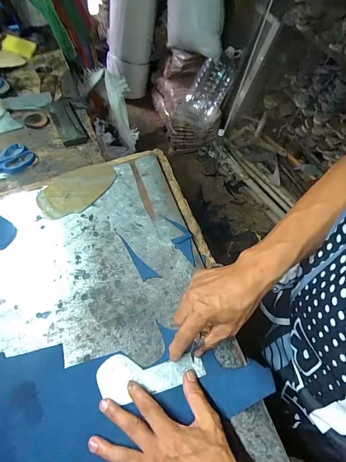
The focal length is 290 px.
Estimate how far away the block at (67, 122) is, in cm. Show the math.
Opposite edges: (57, 100), (78, 145)
True size: about 11.4 cm
Size in the image = sqrt((78 - 57)^2 + (145 - 100)^2) = 50 px
Depth = focal length * true size / size in the image = 290 * 11.4 / 50 = 66.1 cm
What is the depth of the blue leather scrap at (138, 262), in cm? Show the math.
Opposite edges: (116, 233), (161, 278)
True size: about 10.0 cm
Size in the image = sqrt((161 - 116)^2 + (278 - 233)^2) = 64 px
Depth = focal length * true size / size in the image = 290 * 10.0 / 64 = 45.3 cm
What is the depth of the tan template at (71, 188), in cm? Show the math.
Opposite edges: (37, 205), (116, 177)
True size: about 15.1 cm
Size in the image = sqrt((116 - 37)^2 + (205 - 177)^2) = 84 px
Depth = focal length * true size / size in the image = 290 * 15.1 / 84 = 52.1 cm
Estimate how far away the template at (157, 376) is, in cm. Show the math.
Opposite edges: (101, 395), (201, 359)
True size: about 13.8 cm
Size in the image = sqrt((201 - 101)^2 + (395 - 359)^2) = 106 px
Depth = focal length * true size / size in the image = 290 * 13.8 / 106 = 37.8 cm
